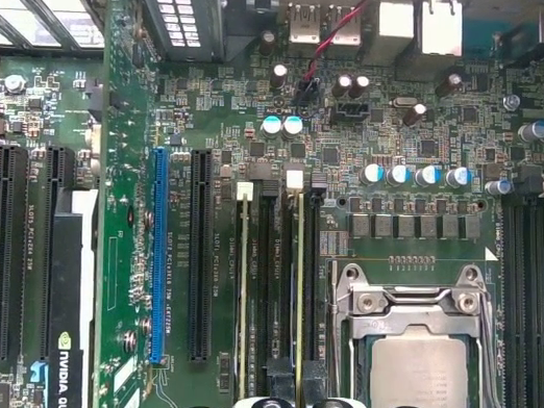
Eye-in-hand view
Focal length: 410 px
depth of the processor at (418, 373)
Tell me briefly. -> The processor at (418, 373) has a depth from the camera of 177 millimeters.
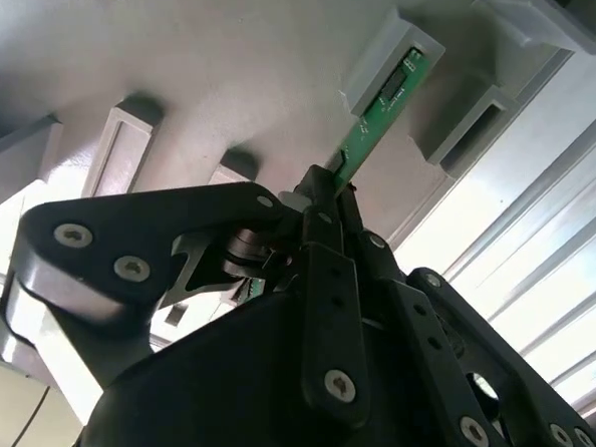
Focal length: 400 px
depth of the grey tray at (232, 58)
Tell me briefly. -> The grey tray at (232, 58) has a depth from the camera of 155 millimeters.
